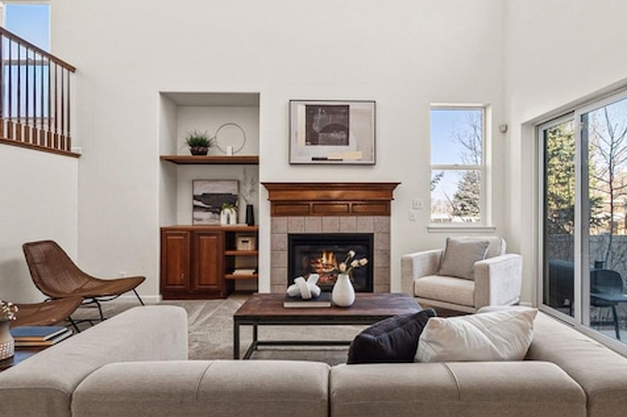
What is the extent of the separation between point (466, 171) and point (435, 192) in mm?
484

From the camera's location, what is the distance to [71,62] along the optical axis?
5.23m

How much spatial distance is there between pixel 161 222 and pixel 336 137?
2299 mm

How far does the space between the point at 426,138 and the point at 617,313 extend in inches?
106

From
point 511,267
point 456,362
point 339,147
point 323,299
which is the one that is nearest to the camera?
point 456,362

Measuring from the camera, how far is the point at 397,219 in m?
5.17

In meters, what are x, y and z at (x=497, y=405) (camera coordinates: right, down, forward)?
(0.51, 0.55, 1.21)

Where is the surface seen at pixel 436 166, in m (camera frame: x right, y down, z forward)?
(1.51, -0.52, 5.30)

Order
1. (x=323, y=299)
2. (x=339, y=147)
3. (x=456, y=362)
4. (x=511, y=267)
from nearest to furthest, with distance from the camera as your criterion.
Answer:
1. (x=456, y=362)
2. (x=323, y=299)
3. (x=511, y=267)
4. (x=339, y=147)

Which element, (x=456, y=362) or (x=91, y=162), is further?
(x=91, y=162)

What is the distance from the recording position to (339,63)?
520 cm

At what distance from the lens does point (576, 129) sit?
3.84 meters

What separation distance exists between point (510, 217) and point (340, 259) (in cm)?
204

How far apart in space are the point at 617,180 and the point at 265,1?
416 centimetres

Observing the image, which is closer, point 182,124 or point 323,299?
point 323,299

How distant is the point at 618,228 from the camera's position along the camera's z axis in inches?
129

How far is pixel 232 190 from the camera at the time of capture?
574 cm

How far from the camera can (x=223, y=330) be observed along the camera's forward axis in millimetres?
3985

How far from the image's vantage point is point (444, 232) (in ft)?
16.9

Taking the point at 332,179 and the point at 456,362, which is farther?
the point at 332,179

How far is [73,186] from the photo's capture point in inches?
202

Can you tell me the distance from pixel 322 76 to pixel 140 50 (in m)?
2.14

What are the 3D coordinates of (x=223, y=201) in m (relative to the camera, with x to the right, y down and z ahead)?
(-1.15, -0.09, 5.74)
